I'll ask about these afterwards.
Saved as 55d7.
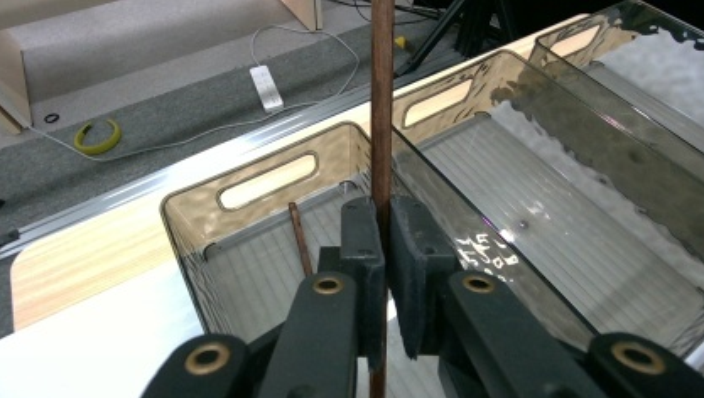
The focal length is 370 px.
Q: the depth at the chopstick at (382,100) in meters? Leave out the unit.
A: 0.090
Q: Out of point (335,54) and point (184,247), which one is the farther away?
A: point (335,54)
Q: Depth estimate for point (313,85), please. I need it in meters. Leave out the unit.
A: 1.454
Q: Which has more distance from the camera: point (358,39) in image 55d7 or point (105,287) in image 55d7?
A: point (358,39) in image 55d7
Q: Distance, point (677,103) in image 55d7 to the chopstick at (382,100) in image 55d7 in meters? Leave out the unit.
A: 0.472
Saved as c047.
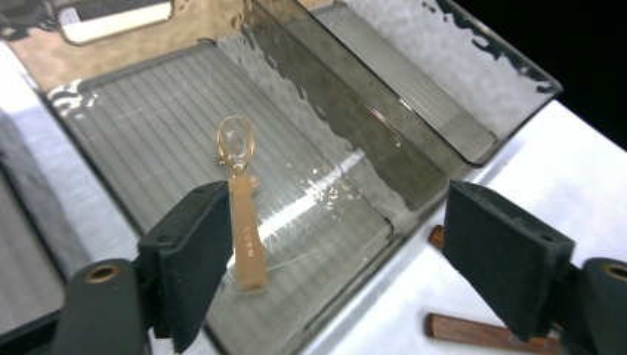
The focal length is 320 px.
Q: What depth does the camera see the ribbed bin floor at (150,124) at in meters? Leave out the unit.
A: 0.253
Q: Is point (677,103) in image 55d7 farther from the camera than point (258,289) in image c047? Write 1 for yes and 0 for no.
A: 1
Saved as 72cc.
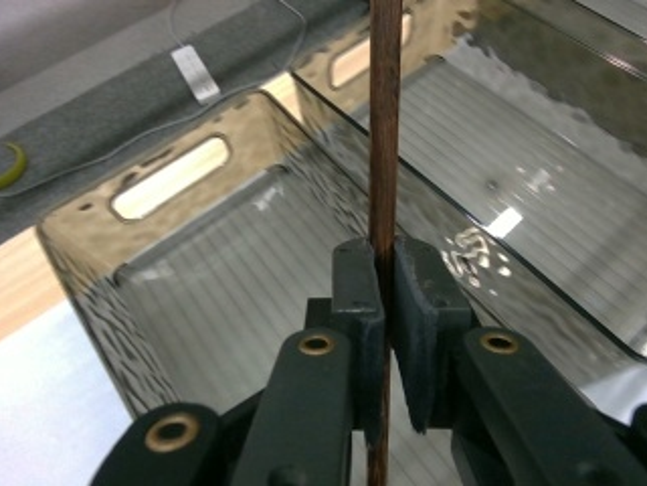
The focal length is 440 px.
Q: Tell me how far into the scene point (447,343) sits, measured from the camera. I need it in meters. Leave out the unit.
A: 0.074
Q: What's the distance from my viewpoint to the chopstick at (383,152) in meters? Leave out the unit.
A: 0.086
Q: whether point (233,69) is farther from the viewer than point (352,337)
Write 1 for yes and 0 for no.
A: 1
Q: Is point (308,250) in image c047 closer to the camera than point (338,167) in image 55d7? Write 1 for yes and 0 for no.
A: 1
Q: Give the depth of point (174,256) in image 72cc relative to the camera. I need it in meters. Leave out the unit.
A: 0.316
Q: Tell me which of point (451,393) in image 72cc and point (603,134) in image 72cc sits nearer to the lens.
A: point (451,393) in image 72cc
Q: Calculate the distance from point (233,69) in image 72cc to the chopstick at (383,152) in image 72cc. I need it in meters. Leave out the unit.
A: 1.444
